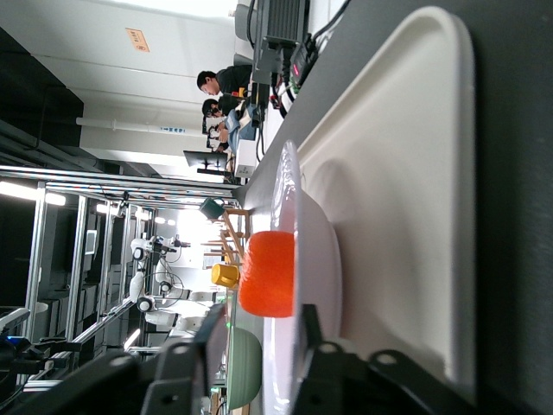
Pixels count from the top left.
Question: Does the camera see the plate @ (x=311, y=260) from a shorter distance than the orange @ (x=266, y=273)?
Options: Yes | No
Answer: Yes

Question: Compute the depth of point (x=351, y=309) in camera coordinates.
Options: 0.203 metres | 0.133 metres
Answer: 0.203 metres

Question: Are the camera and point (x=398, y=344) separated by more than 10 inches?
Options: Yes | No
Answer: No

